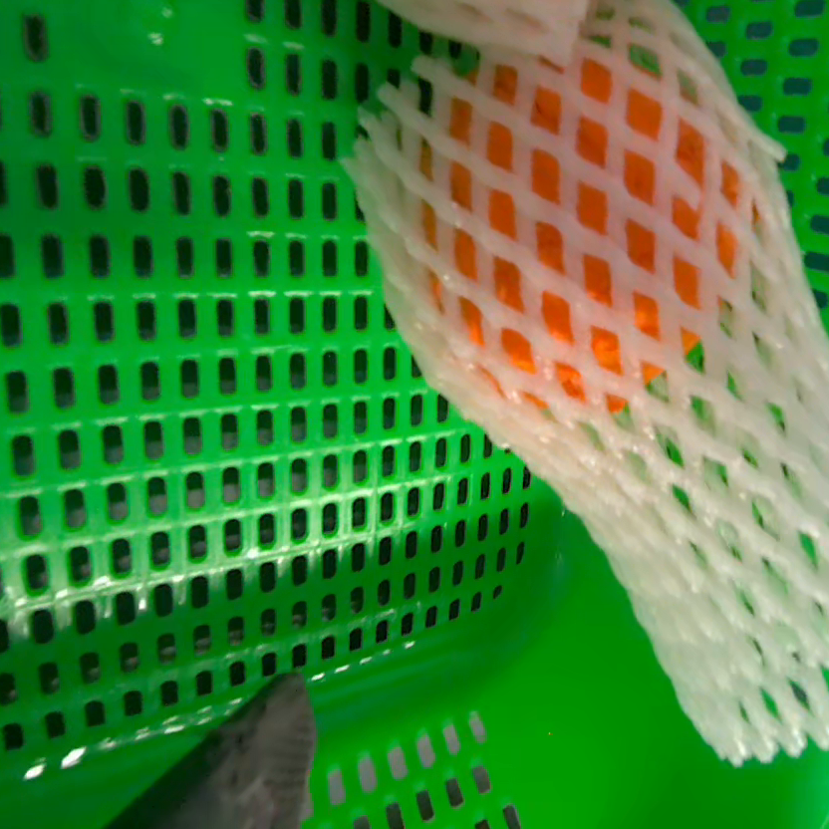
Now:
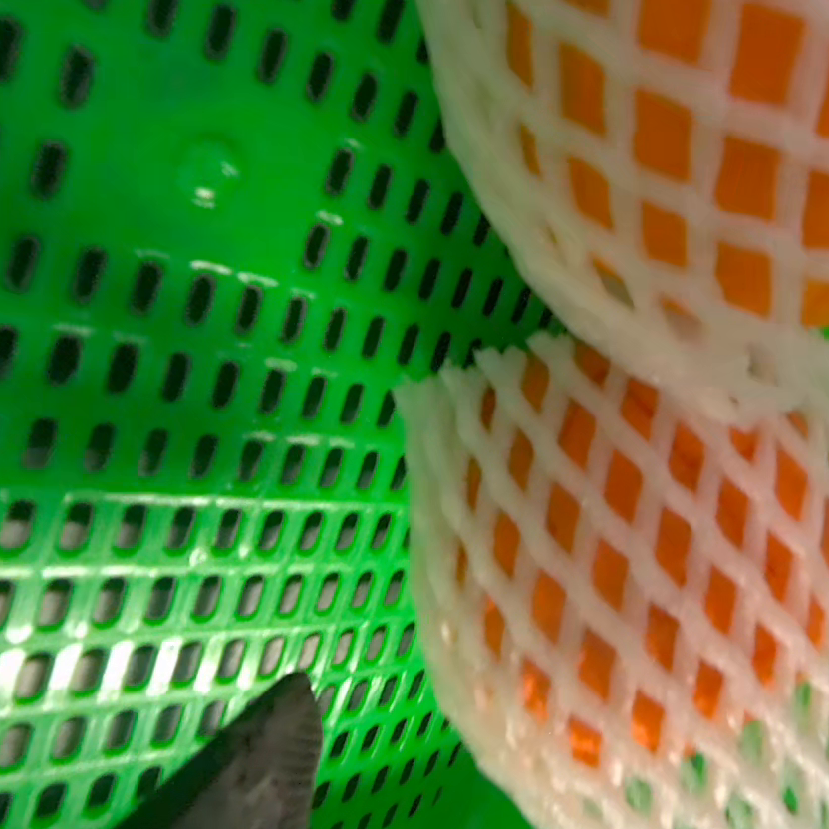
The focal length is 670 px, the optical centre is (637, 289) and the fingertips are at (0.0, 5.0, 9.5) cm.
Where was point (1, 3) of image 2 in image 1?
out of view
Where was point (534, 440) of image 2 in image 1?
[469, 166]
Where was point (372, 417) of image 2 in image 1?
[350, 211]
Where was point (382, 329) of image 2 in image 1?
[334, 133]
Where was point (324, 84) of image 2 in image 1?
out of view
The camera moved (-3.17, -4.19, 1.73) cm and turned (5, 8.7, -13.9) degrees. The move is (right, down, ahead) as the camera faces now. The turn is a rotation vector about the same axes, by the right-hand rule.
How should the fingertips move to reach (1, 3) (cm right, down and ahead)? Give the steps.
Same point in image 1: out of view, so can't triangulate
Estimated depth ≈ 7.6 cm
Right of the camera = (x - centre x) * depth / focal length = (1 - 637) * 7.6 / 670 = -7.2 cm
Down from the camera = (y - centre y) * depth / focal length = (3 - 289) * 7.6 / 670 = -3.2 cm
Offset = (right, down, depth) - fingertips = (-7.2, -3.2, 7.6) - (0.0, 5.0, 9.5) = (-7.2, -8.2, -1.9) cm
Is that point where the fingertips would close? no
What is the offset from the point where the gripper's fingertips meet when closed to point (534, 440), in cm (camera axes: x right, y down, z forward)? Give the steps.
Same point in image 1: (469, 166)
Lens distortion: small
Corrected for the turn = (469, 166) rotated by (-5, -8.7, 13.9) degrees = (389, 170)
Shift in y = 170 - 440 = -270 px
Pixels from centre = 170 - 289 = -119 px
Depth = (focal length * move down - pixels from centre * move ahead) / shift = (670 * (-4.19) - (-119) * 1.73) / (-270) = (-2807.3 - (-205.87)) / (-270) = -2601.43 / (-270) = 9.6 cm
Right of the camera ≈ -1.5 cm
Down from the camera ≈ 2.0 cm
Offset = (right, down, depth) - fingertips = (-1.5, 2.0, 9.6) - (0.0, 5.0, 9.5) = (-1.5, -3.0, 0.1) cm
Is that point where the fingertips would close? no
